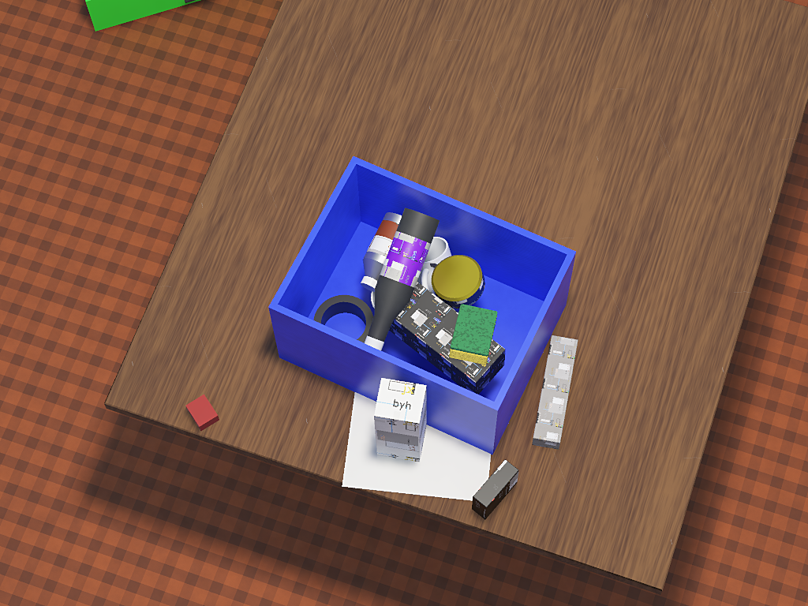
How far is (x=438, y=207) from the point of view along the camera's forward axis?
111.58 inches

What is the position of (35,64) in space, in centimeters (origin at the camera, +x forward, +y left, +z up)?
(386.7, 82.7, 53.5)

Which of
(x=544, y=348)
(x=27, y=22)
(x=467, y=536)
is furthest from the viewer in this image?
(x=27, y=22)

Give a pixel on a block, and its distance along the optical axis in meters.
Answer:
[202, 413], 2.876 meters

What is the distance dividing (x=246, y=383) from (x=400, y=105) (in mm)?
596

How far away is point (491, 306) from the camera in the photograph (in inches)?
116.82

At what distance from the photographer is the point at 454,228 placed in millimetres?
2877

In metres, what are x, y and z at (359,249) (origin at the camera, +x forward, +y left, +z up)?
(3.012, 0.078, 0.093)

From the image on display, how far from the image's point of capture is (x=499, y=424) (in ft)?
9.09

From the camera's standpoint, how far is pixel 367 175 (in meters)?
2.85

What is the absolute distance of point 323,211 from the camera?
280.1cm

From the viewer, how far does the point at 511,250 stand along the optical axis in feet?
9.35

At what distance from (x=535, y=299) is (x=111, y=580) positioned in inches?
41.94

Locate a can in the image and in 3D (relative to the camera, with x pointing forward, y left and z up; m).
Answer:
[458, 281], at (2.811, -0.088, 0.035)

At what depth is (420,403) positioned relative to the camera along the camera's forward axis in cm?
269.1

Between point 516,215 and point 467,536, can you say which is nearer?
point 516,215

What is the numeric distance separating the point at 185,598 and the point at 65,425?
445 millimetres

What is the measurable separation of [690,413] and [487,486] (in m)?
0.38

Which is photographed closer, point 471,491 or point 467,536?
point 471,491
